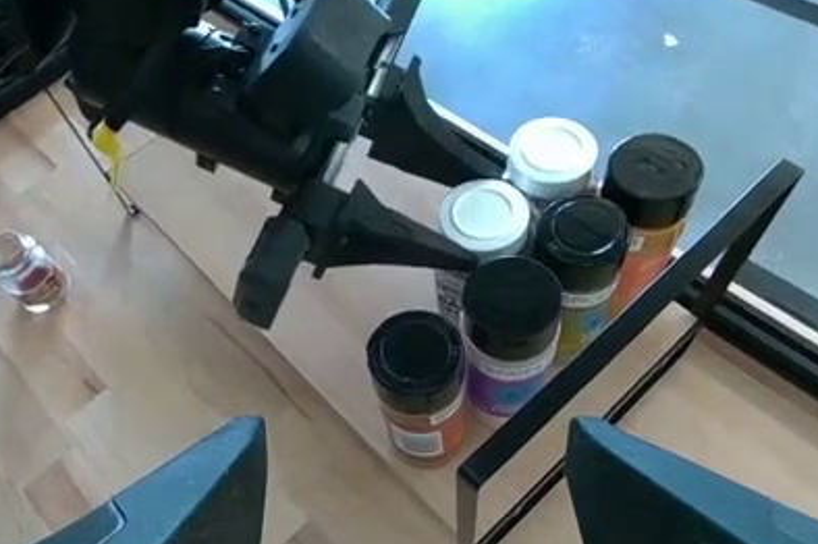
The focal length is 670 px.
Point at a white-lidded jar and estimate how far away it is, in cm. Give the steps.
Location: (555, 146)
Endpoints: (520, 127), (584, 192)
Size in the image = sqrt((584 - 520)**2 + (192 - 127)**2) = 91 px
Real size ~ 4.9 cm
Depth = focal length * real size / size in the image = 670 * 4.9 / 91 = 36.1 cm
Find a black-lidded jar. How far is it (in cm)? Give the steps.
Location: (513, 291)
Endpoints: (468, 338), (557, 338)
Size in the image = 557 - 468 = 89 px
Real size ~ 4.0 cm
Depth = focal length * real size / size in the image = 670 * 4.0 / 89 = 30.1 cm
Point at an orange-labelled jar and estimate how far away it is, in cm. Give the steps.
Location: (416, 345)
Endpoints: (377, 389), (464, 386)
Size in the image = sqrt((464 - 377)**2 + (389 - 386)**2) = 87 px
Real size ~ 4.1 cm
Depth = focal length * real size / size in the image = 670 * 4.1 / 87 = 31.6 cm
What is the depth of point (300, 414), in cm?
46.2
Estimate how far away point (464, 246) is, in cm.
32.4
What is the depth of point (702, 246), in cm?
27.5
